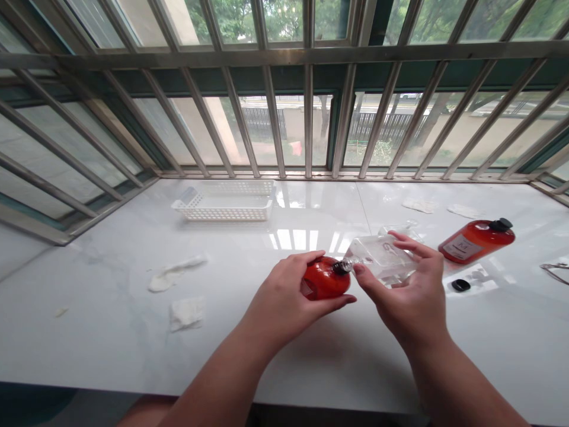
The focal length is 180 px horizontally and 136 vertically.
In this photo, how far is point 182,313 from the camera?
35.7cm

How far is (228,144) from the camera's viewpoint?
2.095 metres

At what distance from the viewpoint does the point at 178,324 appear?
1.130 feet

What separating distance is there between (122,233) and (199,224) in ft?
0.704

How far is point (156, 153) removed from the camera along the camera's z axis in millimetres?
738

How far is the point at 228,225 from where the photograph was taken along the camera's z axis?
0.534m

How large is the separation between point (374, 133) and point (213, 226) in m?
0.587

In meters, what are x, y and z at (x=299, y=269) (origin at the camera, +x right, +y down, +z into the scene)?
(0.021, 0.099, 0.245)

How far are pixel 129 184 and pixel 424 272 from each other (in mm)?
938

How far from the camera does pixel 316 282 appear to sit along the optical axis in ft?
0.821

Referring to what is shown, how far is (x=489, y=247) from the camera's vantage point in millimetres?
305

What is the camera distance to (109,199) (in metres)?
0.663

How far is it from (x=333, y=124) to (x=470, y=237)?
1.746 feet

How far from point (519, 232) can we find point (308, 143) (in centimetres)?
91.8

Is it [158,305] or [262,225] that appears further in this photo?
[262,225]

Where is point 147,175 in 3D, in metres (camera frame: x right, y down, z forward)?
(-0.530, -0.198, 0.777)

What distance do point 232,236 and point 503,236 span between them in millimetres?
566

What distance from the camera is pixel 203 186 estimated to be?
0.615 meters

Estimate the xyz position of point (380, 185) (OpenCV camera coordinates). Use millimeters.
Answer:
(361, -136, 648)
